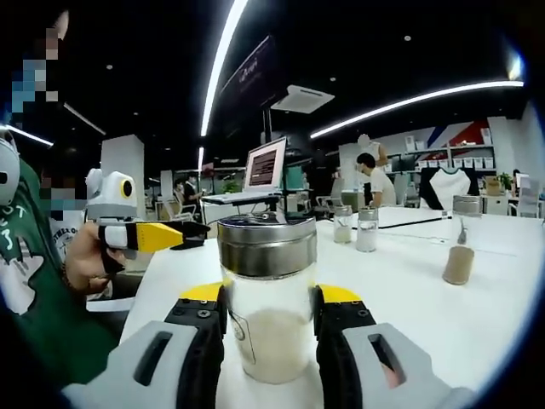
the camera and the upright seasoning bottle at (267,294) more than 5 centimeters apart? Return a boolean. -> True
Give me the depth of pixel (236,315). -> Looks like 8.3 centimeters.
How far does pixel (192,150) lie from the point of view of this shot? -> About 501.4 centimeters from the camera.
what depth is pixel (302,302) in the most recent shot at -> 8.2 centimeters from the camera.
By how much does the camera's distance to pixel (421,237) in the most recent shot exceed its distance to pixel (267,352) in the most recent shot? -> Pixel (421,237) in the most recent shot sits 26.0 centimeters further back.
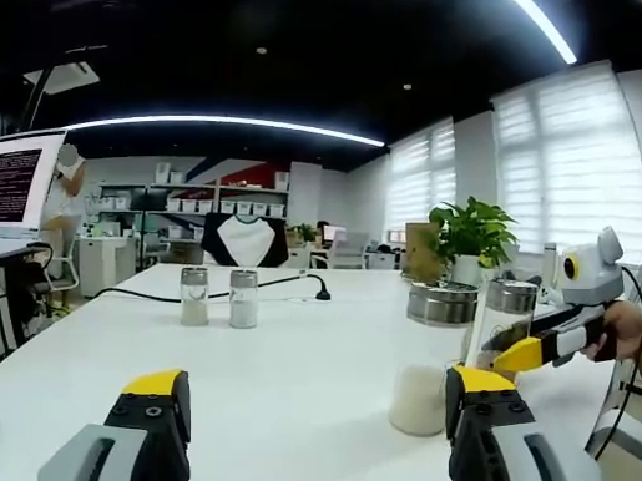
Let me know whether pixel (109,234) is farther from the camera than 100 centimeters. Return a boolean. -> True
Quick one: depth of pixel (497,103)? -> Close to 214.9 centimeters.
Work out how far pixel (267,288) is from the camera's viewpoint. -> The camera is 70.7 centimeters from pixel (267,288).
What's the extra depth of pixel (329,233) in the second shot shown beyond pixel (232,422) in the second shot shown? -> Roughly 338.1 centimeters farther from the camera.
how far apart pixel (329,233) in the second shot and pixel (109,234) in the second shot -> They're about 339.4 centimeters apart.
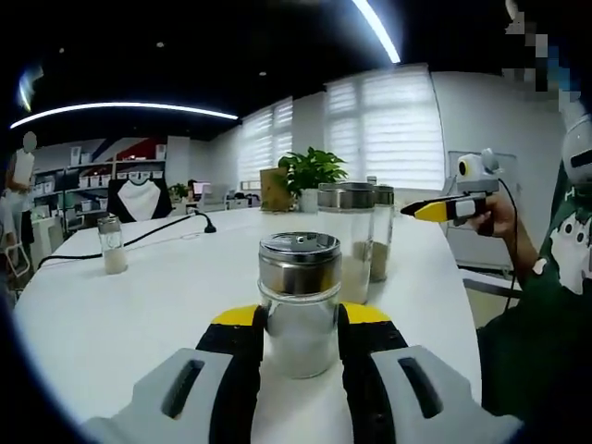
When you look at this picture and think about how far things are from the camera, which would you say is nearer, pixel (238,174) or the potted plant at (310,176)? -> The potted plant at (310,176) is closest.
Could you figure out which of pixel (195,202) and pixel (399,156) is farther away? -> Pixel (195,202) is farther.
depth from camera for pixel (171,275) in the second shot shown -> Roughly 76.6 centimeters.
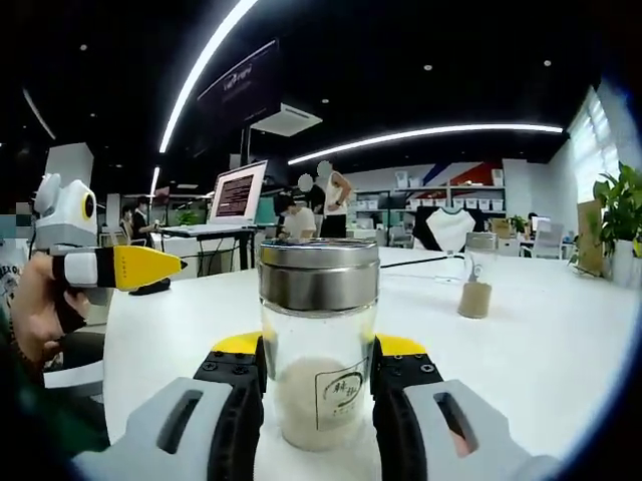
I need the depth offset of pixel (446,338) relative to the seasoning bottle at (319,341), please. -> Approximately 12.2 centimeters.
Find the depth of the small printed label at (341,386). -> 7.6 centimeters from the camera.
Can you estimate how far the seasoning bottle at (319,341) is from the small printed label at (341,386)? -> Somewhere around 2.7 centimeters.
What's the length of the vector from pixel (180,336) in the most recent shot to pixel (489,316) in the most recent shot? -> It comes to 42.1 centimeters.
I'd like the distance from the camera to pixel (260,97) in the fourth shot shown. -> I'd say 58.1 centimeters.
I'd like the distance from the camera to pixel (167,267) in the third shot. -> Around 25.5 centimeters.
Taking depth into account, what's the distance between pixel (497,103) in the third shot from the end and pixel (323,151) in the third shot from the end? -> Estimated: 356.7 centimeters.
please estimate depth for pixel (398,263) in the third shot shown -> The depth is 28.9 centimeters.
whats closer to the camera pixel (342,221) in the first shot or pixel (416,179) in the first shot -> Closer: pixel (342,221) in the first shot
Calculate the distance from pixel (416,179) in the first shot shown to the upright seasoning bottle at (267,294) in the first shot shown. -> Best guess: 534.0 centimeters.
